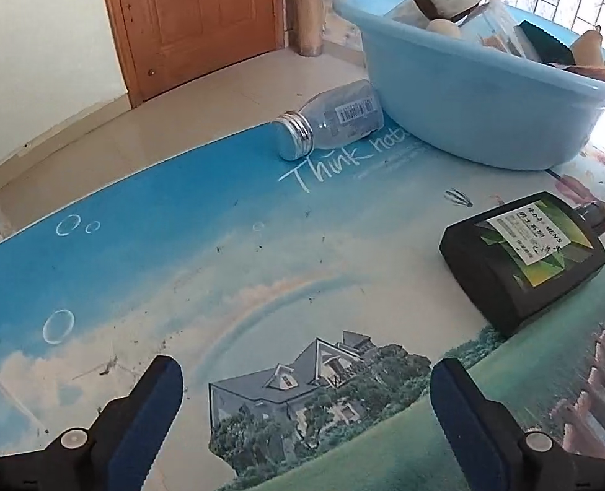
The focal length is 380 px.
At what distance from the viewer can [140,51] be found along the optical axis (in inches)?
52.13

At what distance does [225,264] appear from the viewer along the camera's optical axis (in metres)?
0.192

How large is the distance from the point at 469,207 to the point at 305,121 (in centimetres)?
11.5

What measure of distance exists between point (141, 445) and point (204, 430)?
62mm

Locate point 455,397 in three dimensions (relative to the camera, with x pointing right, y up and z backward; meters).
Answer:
(0.041, -0.040, -0.089)

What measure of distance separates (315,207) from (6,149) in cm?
149.6

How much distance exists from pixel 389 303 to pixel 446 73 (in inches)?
5.22

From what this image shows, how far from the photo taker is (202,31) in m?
1.471

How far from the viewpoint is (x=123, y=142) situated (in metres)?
1.273

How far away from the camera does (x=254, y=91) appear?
4.892ft

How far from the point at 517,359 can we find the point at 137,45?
164.0 centimetres

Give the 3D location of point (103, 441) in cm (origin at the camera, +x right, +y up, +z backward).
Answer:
(-4.4, -4.3, -6.8)

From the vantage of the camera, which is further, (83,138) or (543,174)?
(83,138)

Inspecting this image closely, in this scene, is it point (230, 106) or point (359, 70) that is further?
point (359, 70)

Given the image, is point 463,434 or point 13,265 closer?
point 463,434

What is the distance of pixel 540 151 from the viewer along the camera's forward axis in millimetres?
214

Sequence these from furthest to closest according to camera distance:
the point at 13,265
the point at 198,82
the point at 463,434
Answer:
the point at 198,82 > the point at 13,265 > the point at 463,434

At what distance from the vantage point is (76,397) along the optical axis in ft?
0.462

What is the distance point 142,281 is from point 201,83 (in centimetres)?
161.7

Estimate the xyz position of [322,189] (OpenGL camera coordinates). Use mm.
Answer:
(12, 34, -229)

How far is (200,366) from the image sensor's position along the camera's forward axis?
0.153m

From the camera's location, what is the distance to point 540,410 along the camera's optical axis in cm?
13.0

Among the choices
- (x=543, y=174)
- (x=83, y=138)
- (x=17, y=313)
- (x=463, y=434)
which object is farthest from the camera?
(x=83, y=138)
